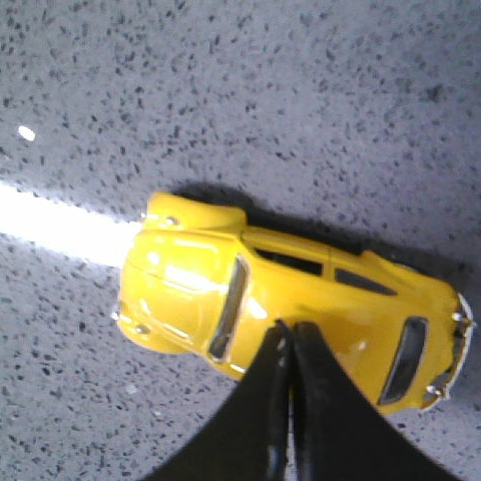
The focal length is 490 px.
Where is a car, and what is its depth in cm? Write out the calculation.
Location: (207, 278)
Edge pixels: (127, 257), (461, 366)
Apparent size = sqrt((461 - 127)**2 + (366 - 257)**2) = 351 px
Physical size ~ 10.3 cm
Depth = focal length * physical size / apparent size = 490 * 10.3 / 351 = 14.4 cm
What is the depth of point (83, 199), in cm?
16.3
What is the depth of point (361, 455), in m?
0.066
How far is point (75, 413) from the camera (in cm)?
17.2
